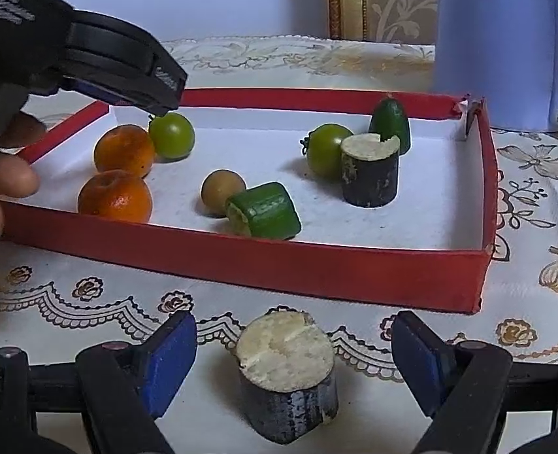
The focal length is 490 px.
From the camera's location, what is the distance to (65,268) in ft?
0.849

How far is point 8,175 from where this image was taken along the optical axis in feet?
0.541

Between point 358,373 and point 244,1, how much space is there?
0.928m

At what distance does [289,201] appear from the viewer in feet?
0.822

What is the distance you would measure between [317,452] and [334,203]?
0.536 feet

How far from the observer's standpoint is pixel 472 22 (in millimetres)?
350

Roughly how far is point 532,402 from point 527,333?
12.6 cm

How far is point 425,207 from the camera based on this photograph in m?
0.280

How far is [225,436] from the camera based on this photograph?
16.9 cm

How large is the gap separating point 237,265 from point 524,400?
0.161m

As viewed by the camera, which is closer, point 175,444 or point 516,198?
point 175,444

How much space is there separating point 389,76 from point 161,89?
0.368 metres

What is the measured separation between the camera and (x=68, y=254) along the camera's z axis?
0.881ft

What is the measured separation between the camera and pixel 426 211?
277mm

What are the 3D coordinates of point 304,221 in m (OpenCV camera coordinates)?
(0.014, -0.003, 0.278)

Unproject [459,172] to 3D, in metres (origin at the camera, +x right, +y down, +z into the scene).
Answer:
(0.119, -0.036, 0.308)

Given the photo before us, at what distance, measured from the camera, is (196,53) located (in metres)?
0.635

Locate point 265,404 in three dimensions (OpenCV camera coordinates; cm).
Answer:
(-0.5, 6.0, 15.7)

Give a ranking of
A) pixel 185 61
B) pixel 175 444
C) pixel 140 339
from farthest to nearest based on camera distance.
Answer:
1. pixel 185 61
2. pixel 140 339
3. pixel 175 444

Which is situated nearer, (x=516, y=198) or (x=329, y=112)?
(x=516, y=198)

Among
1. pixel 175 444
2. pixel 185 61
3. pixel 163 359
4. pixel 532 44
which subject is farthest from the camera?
pixel 185 61

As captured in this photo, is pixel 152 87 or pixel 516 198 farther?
pixel 516 198

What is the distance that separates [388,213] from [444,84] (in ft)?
0.637
